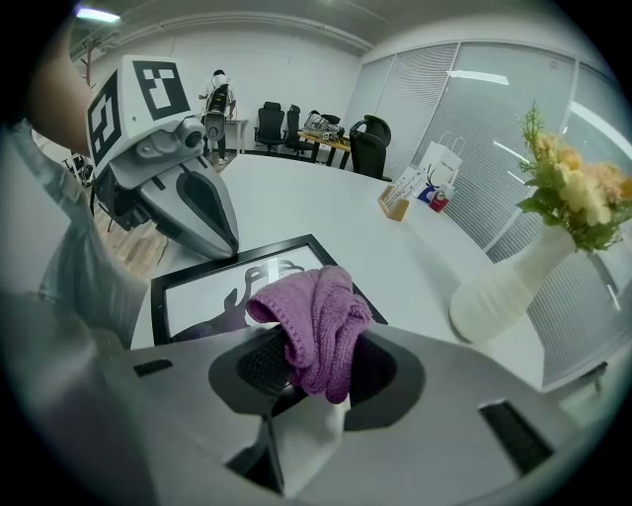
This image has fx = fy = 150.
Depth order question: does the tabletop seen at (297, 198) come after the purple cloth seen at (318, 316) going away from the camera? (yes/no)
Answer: yes
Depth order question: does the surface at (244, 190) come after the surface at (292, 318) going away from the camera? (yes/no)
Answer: yes
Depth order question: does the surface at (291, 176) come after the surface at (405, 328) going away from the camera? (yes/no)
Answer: yes
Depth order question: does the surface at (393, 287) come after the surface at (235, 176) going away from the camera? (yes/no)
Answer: no
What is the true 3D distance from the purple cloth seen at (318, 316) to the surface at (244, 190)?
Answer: 29.5 cm
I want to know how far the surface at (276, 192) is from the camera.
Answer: 30.2 cm
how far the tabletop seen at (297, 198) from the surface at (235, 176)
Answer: 17.2 cm
